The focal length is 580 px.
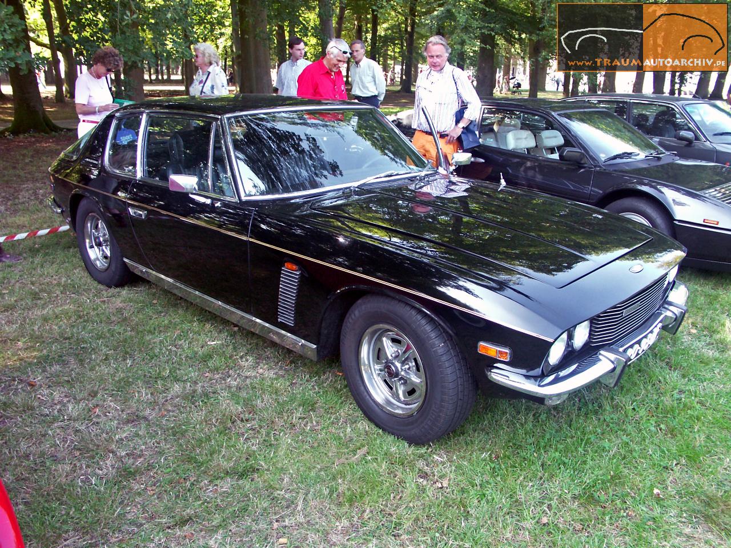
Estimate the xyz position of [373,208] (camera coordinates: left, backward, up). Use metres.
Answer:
(-0.04, -3.37, 0.38)

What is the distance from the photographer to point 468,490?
8.84 ft

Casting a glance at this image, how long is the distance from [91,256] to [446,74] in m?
3.88

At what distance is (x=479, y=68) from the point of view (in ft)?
66.2

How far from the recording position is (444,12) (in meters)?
18.6

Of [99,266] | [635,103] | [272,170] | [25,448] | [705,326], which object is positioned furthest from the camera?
[635,103]

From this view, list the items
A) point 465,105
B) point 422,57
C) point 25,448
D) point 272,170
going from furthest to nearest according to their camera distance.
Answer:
point 422,57
point 465,105
point 272,170
point 25,448

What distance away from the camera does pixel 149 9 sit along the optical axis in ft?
30.2

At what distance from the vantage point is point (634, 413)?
3.22 meters

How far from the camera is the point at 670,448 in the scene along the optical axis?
2936 millimetres

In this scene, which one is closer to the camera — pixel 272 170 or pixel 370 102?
pixel 272 170

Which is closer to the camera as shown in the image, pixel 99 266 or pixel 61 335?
pixel 61 335

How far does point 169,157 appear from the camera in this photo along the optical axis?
4156mm

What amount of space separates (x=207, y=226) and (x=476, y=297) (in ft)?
6.20

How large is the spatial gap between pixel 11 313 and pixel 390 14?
29585 millimetres

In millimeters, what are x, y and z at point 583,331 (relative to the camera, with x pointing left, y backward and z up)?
(-989, -2635, -263)

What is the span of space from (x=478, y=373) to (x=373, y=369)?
0.67m

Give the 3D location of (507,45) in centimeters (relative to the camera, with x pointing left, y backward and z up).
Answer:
(-545, -2236, 879)

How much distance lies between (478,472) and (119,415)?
2011mm

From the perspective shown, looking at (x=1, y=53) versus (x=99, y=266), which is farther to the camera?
(x=1, y=53)

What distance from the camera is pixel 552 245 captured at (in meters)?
2.99

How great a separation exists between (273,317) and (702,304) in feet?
11.2

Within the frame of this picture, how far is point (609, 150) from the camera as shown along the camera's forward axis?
5.82 m
